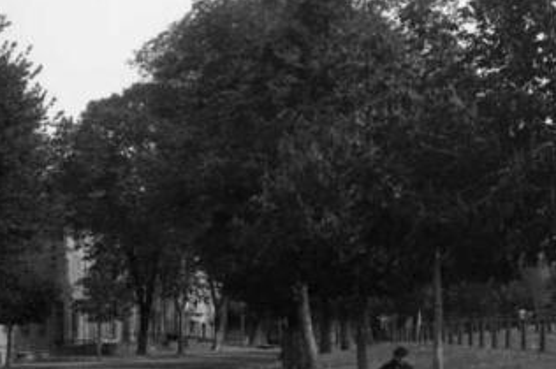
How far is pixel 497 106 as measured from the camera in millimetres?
28934

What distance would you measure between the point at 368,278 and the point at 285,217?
2477mm

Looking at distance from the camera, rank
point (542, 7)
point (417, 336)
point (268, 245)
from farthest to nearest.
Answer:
point (417, 336)
point (268, 245)
point (542, 7)

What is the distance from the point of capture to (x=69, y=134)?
7031 centimetres

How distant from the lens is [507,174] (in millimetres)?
28913

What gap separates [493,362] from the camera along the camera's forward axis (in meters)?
44.3

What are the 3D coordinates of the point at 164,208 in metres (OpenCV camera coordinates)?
(-3.77, 0.78, 62.24)

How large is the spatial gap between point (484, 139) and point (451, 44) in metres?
1.74

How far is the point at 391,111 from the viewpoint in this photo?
116ft

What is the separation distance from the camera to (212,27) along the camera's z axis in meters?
60.1

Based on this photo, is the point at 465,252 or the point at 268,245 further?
the point at 268,245

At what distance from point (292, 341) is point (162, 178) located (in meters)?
7.40

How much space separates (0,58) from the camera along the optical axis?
174 ft

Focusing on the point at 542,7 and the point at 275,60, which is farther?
the point at 275,60

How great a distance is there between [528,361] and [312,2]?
14.2 metres

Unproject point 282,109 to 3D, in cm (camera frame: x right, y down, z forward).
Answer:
(12, -209, 5211)

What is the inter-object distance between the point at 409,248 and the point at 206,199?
2116 cm

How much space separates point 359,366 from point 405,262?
268 inches

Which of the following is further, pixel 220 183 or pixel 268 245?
pixel 220 183

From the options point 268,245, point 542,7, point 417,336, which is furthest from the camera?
point 417,336

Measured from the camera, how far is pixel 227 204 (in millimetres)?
56357

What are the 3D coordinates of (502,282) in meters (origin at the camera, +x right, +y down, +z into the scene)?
(4.24, 1.85, 35.21)

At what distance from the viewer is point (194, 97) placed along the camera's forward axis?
60.3m
